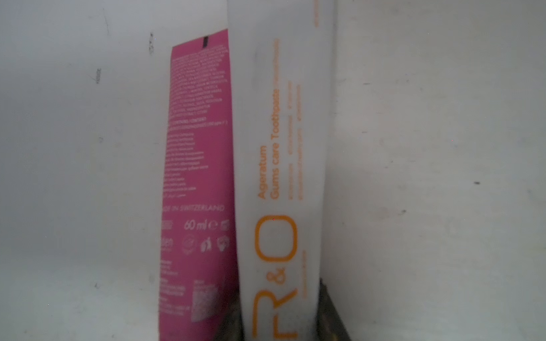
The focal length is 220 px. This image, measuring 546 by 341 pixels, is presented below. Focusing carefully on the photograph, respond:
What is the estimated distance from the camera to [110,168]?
131 mm

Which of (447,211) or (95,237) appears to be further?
(95,237)

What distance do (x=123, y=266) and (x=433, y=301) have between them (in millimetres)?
150

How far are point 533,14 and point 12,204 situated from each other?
28.9 cm

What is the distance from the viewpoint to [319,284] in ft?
0.294

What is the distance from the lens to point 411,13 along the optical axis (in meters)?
0.095

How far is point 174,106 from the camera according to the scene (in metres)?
0.105

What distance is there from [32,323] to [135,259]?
0.083 metres

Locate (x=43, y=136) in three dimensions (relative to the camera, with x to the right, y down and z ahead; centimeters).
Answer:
(-14.8, -2.1, 14.6)

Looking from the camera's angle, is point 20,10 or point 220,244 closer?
point 220,244

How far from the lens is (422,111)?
0.300ft

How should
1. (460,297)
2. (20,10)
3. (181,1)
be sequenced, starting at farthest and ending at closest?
(20,10), (181,1), (460,297)

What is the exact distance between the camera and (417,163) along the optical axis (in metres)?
0.091

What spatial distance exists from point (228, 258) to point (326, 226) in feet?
0.144

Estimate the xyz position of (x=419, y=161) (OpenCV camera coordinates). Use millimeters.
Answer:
(60, -3, 91)

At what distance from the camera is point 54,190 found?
5.53 inches

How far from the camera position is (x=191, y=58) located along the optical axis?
10.5 cm

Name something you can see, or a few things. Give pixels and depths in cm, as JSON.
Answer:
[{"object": "white toothpaste tube", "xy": [279, 145], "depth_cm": 8.8}]
